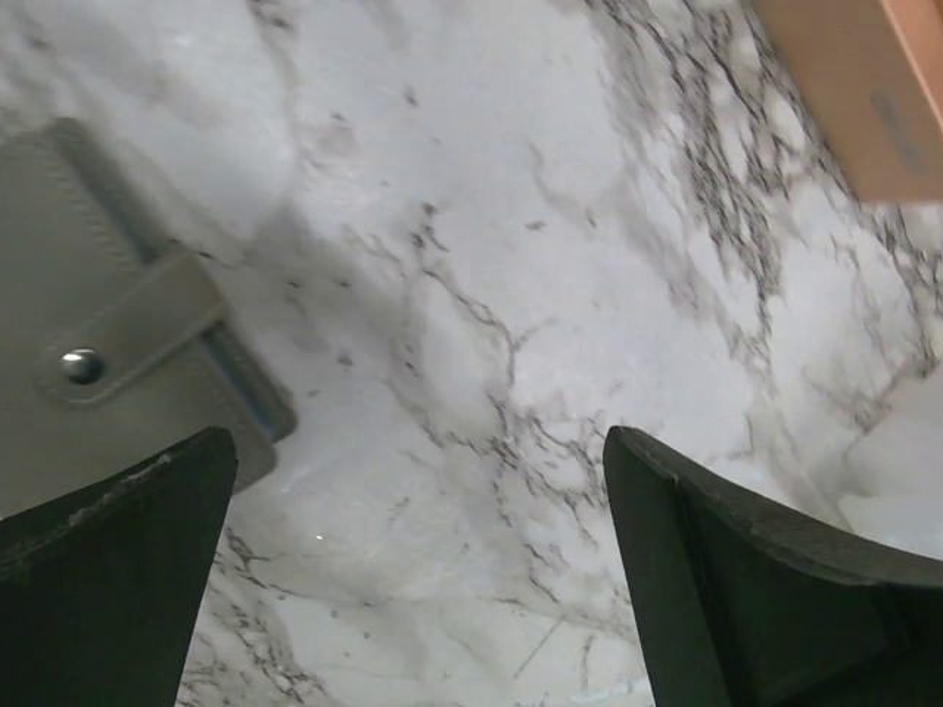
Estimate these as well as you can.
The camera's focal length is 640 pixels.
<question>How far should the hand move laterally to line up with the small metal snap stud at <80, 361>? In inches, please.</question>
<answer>3.4 inches to the left or so.</answer>
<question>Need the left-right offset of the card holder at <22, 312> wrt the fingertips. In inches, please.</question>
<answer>Approximately 3.8 inches to the left.</answer>
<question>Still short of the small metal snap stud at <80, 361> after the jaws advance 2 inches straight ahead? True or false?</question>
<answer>False.</answer>
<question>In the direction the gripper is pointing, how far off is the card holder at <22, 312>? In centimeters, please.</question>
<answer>About 2.7 centimeters, forward only.</answer>
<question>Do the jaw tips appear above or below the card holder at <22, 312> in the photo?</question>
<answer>In the photo, the jaw tips are below the card holder at <22, 312>.</answer>
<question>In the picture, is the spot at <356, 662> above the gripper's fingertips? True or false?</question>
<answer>False.</answer>
